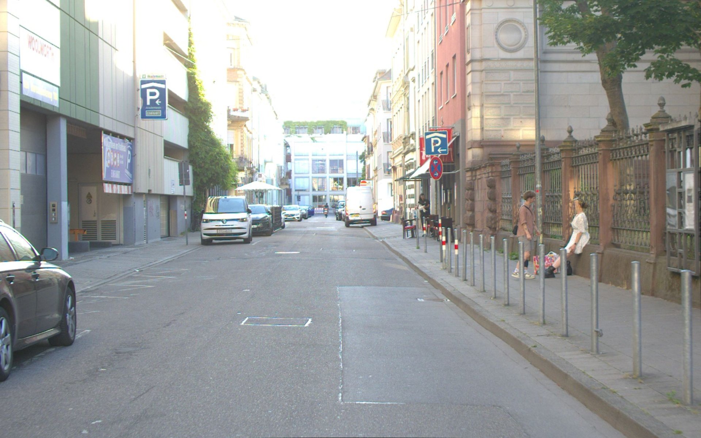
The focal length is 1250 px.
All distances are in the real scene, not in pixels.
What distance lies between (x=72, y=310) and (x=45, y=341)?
1.20 metres

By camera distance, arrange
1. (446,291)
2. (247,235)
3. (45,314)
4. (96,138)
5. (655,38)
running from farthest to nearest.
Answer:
1. (247,235)
2. (96,138)
3. (446,291)
4. (655,38)
5. (45,314)

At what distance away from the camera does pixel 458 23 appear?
157 feet

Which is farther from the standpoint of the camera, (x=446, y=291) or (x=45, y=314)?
(x=446, y=291)

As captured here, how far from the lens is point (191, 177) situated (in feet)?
195

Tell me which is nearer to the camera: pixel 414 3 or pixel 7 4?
pixel 7 4

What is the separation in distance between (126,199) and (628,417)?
39325 millimetres

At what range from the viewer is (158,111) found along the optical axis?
154 feet

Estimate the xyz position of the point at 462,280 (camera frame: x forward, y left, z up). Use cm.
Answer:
(2428, -222, -127)

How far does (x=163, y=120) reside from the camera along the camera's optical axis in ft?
166

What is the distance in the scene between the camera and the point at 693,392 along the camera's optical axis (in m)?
8.74

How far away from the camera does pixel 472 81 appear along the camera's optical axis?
138ft

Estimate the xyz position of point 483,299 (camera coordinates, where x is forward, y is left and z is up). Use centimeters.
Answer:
(1958, -211, -133)

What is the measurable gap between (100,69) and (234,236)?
39.8 feet

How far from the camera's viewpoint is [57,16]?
3211 cm

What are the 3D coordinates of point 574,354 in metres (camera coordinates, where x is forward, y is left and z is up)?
(12.42, -2.24, -1.38)

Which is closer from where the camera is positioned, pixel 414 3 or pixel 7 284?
pixel 7 284

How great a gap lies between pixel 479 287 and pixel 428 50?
141ft

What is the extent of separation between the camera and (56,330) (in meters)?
12.8

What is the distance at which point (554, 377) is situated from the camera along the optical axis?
38.5 feet

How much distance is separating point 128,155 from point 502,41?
1332cm

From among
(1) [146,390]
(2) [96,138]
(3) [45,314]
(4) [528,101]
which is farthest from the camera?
(2) [96,138]

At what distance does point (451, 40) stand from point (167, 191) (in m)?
13.3
